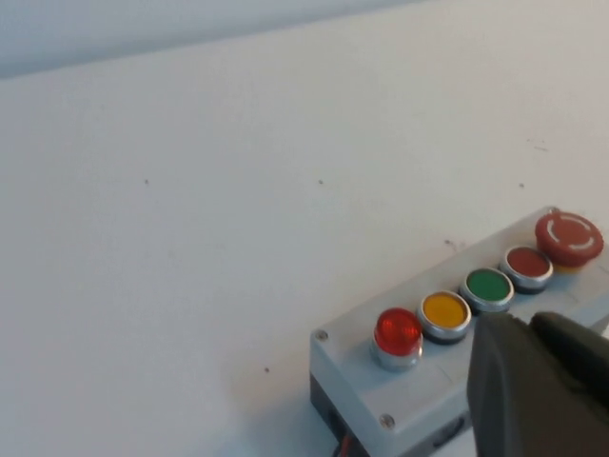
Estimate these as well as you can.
1. Work out how far the button @ column 569, row 238 is from the camera's viewpoint. (in inches)
13.7 inches.
2. Ignore everything else; how wide is the button @ column 569, row 238 in inches?
1.5 inches.
